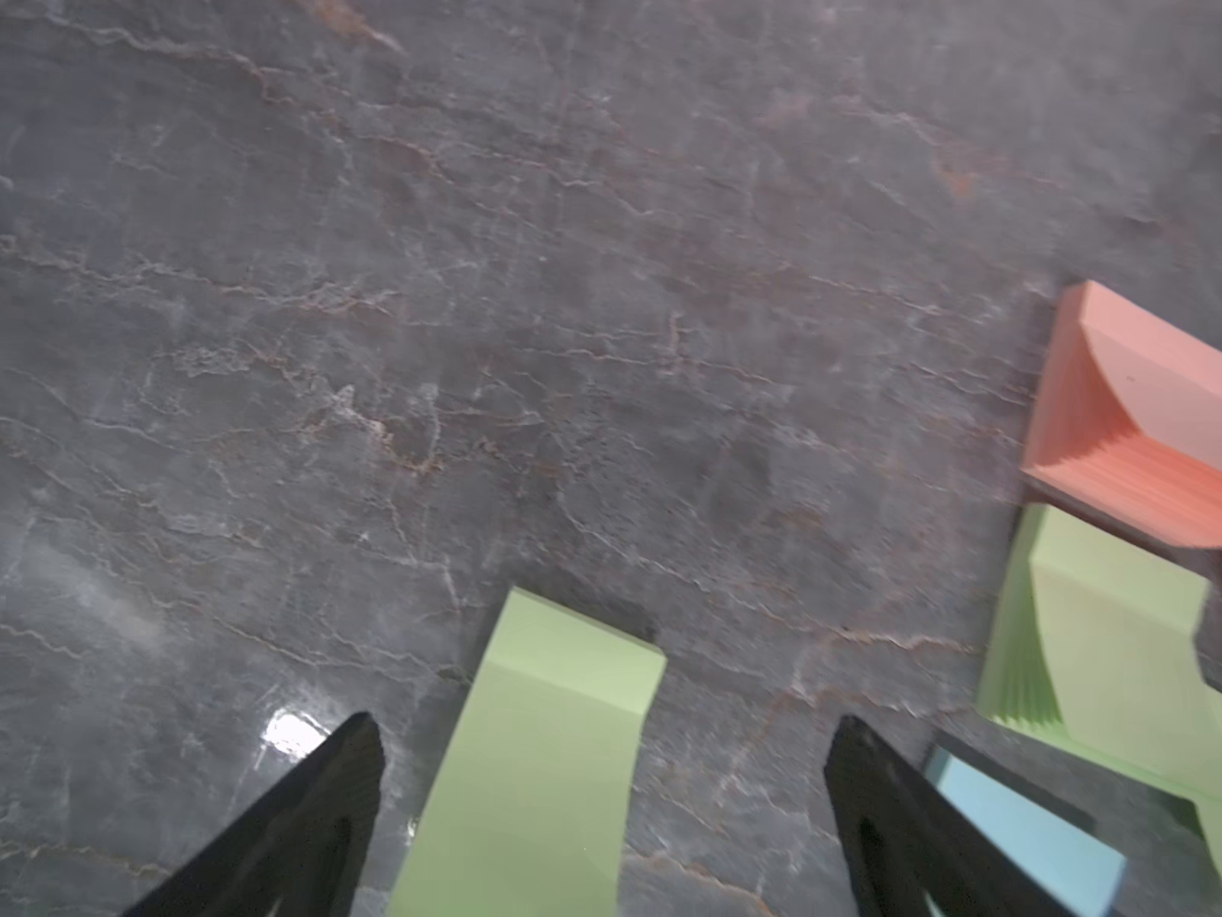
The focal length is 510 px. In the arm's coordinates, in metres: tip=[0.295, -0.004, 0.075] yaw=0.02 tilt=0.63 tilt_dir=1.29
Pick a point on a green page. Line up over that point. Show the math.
Green page: pixel (517, 845)
Going straight down, the gripper lands at: (559, 666)
Gap right in the image ~ -0.013 m
Gap up in the image ~ -0.034 m
Image right, in the arm's axes = (cos(yaw), sin(yaw)) = (cos(0.02), sin(0.02)) = (1.000, 0.020)
Image up, in the arm's axes = (-sin(yaw), cos(yaw)) = (-0.020, 1.000)
Move = gap right * image right + gap up * image up = -0.013 * (1.000, 0.020) + (-0.034) * (-0.020, 1.000) = (-0.012, -0.034) m
Target = tip + move = (0.295, -0.004) + (-0.012, -0.034) = (0.283, -0.038) m
Length of the move = sqrt((-0.012)**2 + (-0.034)**2) = 0.036 m
Lined up before the move (within 0.02 m)? 0.036 >= 0.02, so no
